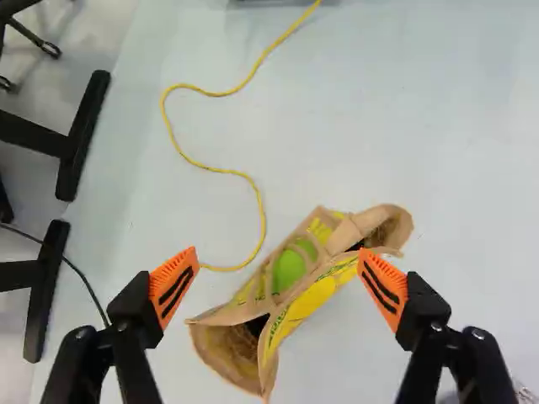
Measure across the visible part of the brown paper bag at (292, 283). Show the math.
True size ≈ 38.0 cm
Opposite edges: (217, 371), (354, 213)
Size in pixels = √((354 − 217)² + (371 − 213)²) = 209 px
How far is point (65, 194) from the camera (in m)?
0.815
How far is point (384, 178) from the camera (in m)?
0.646
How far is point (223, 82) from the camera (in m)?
0.777
